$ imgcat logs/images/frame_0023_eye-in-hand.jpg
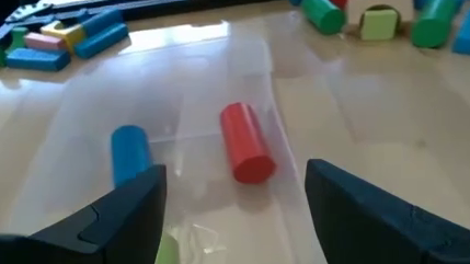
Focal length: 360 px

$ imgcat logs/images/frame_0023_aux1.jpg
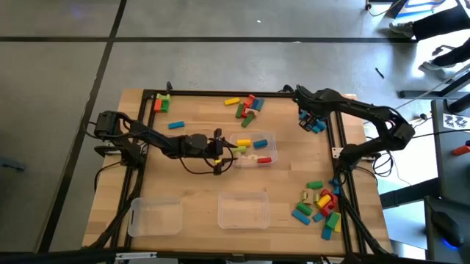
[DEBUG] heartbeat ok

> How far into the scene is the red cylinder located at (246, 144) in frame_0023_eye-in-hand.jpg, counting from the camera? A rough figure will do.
Close to 245 mm.
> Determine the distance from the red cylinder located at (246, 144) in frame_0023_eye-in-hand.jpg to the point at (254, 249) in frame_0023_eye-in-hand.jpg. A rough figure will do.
Roughly 67 mm in a straight line.
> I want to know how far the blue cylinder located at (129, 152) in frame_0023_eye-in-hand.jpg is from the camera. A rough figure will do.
It's about 248 mm away.
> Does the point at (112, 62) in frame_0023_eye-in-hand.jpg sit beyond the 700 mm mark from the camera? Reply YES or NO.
NO
